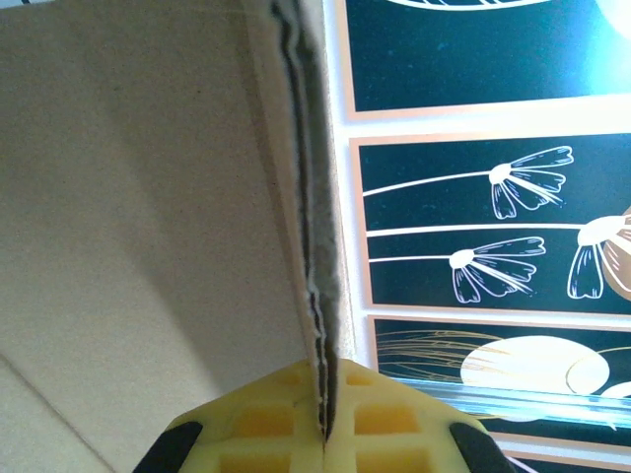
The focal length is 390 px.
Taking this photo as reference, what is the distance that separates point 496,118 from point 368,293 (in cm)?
33.9

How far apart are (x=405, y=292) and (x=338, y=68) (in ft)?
1.218

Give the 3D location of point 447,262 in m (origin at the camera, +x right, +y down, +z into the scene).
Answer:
(0.197, 0.035, 0.574)

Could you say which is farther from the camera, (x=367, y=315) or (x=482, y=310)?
(x=367, y=315)

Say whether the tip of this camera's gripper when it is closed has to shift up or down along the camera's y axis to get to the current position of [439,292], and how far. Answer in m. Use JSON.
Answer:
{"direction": "down", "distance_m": 0.051}

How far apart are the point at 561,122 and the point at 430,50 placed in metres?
0.161

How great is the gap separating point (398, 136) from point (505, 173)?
13.5cm

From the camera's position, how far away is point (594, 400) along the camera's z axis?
75.7 centimetres

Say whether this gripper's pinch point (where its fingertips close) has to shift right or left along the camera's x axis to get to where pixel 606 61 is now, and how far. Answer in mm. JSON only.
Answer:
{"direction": "right", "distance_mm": 273}

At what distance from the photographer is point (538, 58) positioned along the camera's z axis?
37.0 centimetres

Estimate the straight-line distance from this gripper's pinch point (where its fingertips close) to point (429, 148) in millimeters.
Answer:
408

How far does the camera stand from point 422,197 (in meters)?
0.502

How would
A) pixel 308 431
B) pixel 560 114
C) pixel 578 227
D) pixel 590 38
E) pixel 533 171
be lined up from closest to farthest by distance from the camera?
pixel 308 431 → pixel 590 38 → pixel 560 114 → pixel 533 171 → pixel 578 227

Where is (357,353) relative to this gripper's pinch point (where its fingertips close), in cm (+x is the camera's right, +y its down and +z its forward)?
(8.7, 19.8, 69.6)

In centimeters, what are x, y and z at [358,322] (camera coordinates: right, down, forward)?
(8.2, 15.4, 71.5)

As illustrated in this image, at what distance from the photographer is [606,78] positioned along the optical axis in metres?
0.371

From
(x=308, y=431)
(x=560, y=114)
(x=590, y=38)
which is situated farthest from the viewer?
(x=560, y=114)

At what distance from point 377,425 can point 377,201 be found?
1.505 feet

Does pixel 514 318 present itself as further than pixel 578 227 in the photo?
Yes

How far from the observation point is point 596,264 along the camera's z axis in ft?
1.729

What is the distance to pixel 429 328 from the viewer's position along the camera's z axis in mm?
692

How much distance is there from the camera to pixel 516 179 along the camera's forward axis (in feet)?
1.517

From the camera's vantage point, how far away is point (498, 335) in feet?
2.205

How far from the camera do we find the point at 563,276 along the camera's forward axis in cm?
55.3

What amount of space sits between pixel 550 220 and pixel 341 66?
32.6 centimetres

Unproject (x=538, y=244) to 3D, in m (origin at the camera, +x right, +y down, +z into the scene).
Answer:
(0.304, 0.008, 0.522)

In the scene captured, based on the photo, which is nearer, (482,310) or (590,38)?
(590,38)
